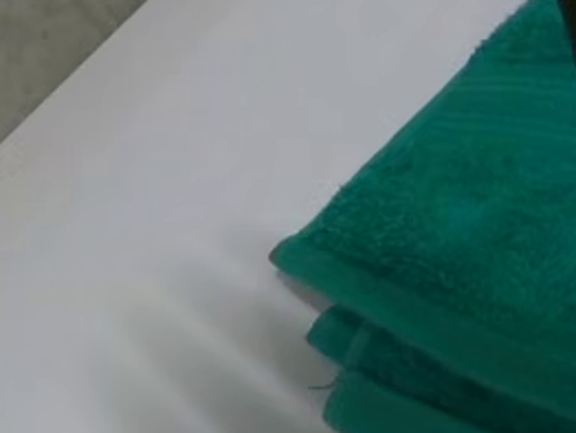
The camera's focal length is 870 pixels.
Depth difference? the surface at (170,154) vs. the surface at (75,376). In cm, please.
9.5 cm.
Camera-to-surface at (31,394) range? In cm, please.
35.7 cm.
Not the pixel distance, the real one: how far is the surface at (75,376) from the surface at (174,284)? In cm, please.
5.5 cm.
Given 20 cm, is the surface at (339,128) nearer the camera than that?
No.
